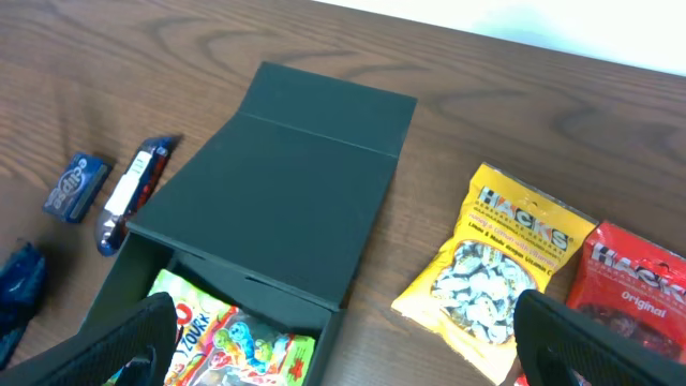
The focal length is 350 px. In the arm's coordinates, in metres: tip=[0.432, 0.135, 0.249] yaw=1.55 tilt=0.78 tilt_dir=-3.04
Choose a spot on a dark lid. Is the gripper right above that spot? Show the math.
Dark lid: at (268, 205)
Spot straight below the gripper: (371, 316)
Gap right in the picture ≈ -0.093 m
Gap up in the picture ≈ 0.097 m
Picture right, in the arm's axes = (cos(yaw), sin(yaw)) = (cos(1.55), sin(1.55)) = (0.021, 1.000)
Picture up, in the arm's axes = (-sin(yaw), cos(yaw)) = (-1.000, 0.021)
Move = gap right × picture right + gap up × picture up = -0.093 × (0.021, 1.000) + 0.097 × (-1.000, 0.021) = (-0.099, -0.091) m
Target = tip + move = (0.432, 0.135) + (-0.099, -0.091) = (0.333, 0.044) m
Length of the move = √((-0.099)² + (-0.091)²) = 0.134 m
Lined up (within 0.02 m)? 0.134 ≥ 0.02, so no
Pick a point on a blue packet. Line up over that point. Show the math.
Blue packet: at (84, 176)
Spot straight below the gripper: (371, 316)
Gap right in the picture ≈ -0.322 m
Gap up in the picture ≈ 0.146 m
Picture right, in the arm's axes = (cos(yaw), sin(yaw)) = (cos(1.55), sin(1.55)) = (0.021, 1.000)
Picture up, in the arm's axes = (-sin(yaw), cos(yaw)) = (-1.000, 0.021)
Move = gap right × picture right + gap up × picture up = -0.322 × (0.021, 1.000) + 0.146 × (-1.000, 0.021) = (-0.153, -0.319) m
Target = tip + move = (0.432, 0.135) + (-0.153, -0.319) = (0.279, -0.184) m
Length of the move = √((-0.153)² + (-0.319)²) = 0.354 m
Lined up before the move (within 0.02 m)? 0.354 ≥ 0.02, so no
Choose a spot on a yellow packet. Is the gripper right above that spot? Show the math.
Yellow packet: at (520, 234)
Spot straight below the gripper: (371, 316)
Gap right in the picture ≈ 0.137 m
Gap up in the picture ≈ 0.070 m
Picture right, in the arm's axes = (cos(yaw), sin(yaw)) = (cos(1.55), sin(1.55)) = (0.021, 1.000)
Picture up, in the arm's axes = (-sin(yaw), cos(yaw)) = (-1.000, 0.021)
Move = gap right × picture right + gap up × picture up = 0.137 × (0.021, 1.000) + 0.070 × (-1.000, 0.021) = (-0.067, 0.138) m
Target = tip + move = (0.432, 0.135) + (-0.067, 0.138) = (0.365, 0.273) m
Length of the move = √((-0.067)² + 0.138²) = 0.153 m
Lined up (within 0.02 m)? 0.153 ≥ 0.02, so no
